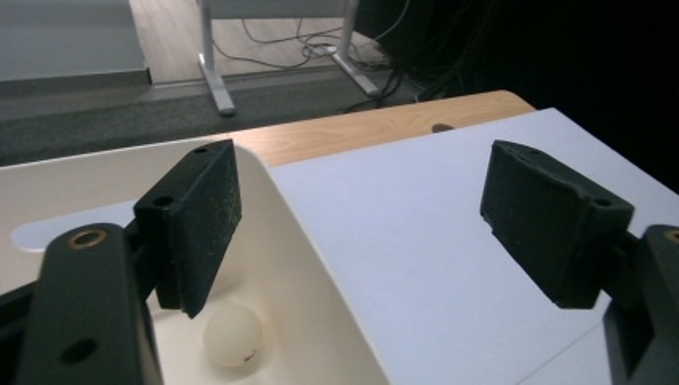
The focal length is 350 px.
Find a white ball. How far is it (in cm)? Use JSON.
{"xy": [233, 337], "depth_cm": 25.9}
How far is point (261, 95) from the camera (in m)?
1.768
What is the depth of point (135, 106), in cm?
151.9
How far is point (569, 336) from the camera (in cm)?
32.1
